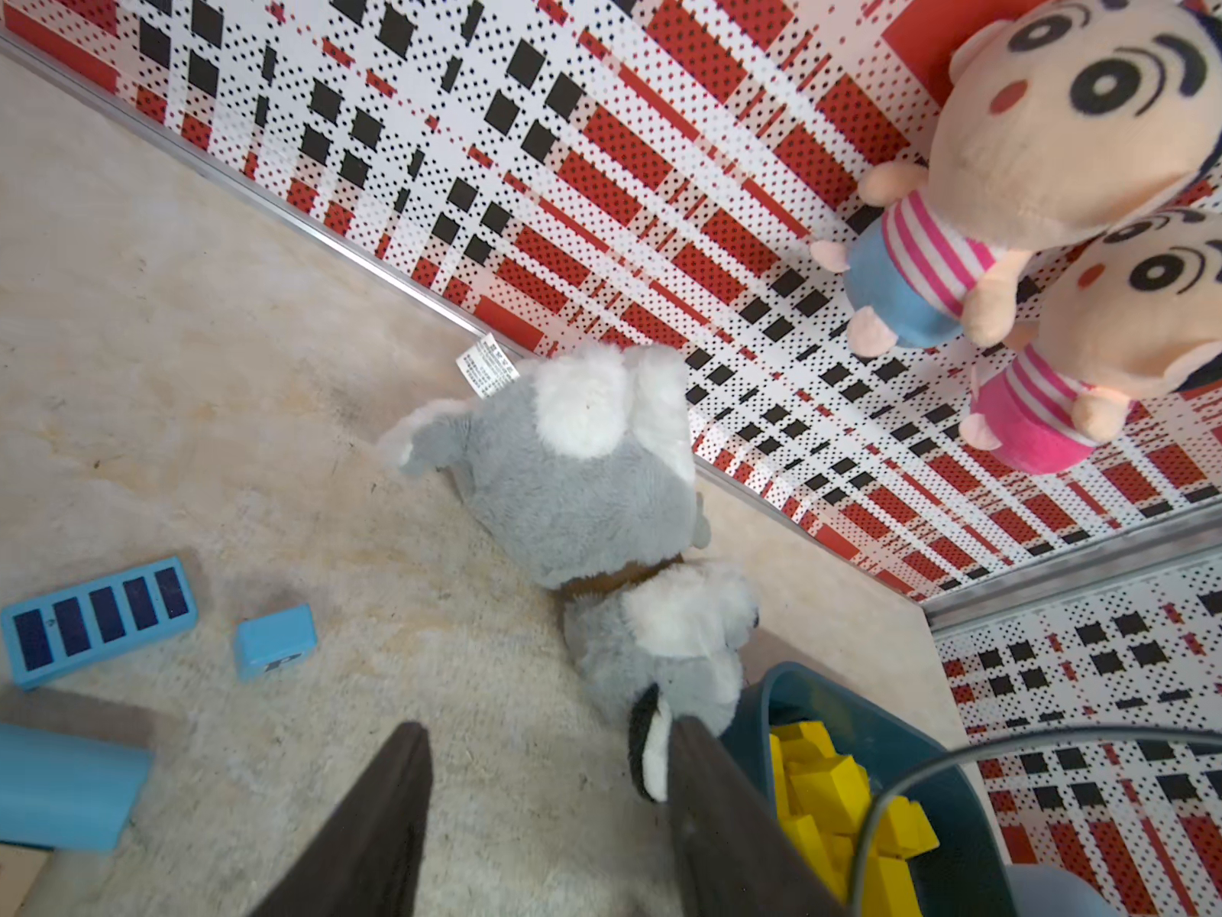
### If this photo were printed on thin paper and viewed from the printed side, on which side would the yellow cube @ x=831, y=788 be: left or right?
Right.

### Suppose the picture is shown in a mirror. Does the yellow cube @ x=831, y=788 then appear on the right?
No.

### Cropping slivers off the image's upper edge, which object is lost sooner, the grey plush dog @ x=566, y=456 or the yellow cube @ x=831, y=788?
The grey plush dog.

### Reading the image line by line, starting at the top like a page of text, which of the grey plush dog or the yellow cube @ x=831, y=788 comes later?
The yellow cube.

